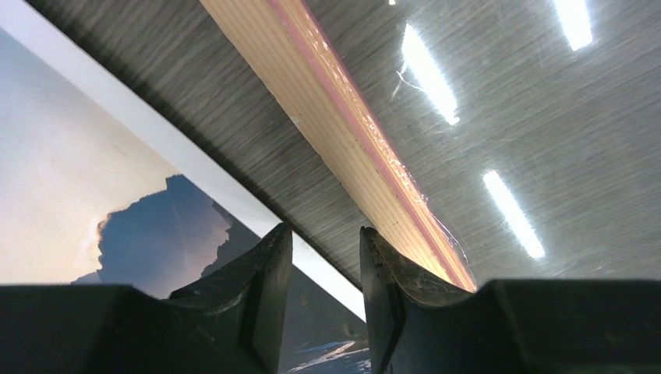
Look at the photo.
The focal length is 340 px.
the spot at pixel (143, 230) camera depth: 16.9 centimetres
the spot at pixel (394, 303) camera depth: 7.0 centimetres
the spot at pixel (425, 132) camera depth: 13.1 centimetres
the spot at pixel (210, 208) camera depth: 15.7 centimetres
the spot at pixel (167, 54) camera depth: 11.6 centimetres
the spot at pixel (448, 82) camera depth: 11.8 centimetres
